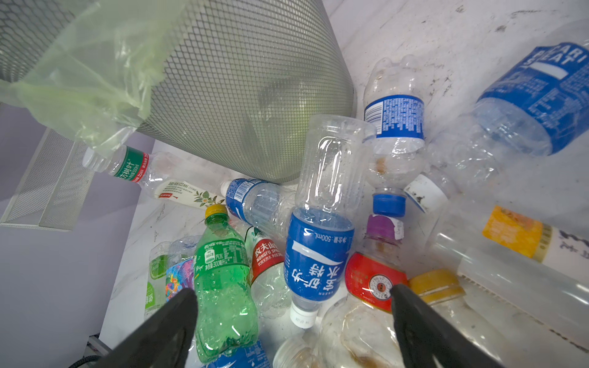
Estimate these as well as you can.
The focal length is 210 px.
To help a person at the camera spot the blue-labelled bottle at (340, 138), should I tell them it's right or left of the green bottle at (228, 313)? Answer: right
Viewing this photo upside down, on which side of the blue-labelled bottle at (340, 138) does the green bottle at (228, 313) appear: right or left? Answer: right
